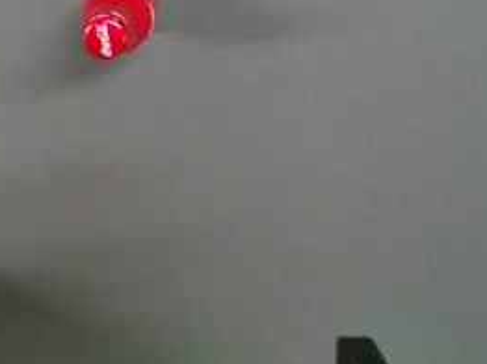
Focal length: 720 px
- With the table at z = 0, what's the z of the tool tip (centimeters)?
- 47.3 centimeters
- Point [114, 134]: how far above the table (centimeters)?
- 0.0 centimeters
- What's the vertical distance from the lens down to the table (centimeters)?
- 60.7 centimeters
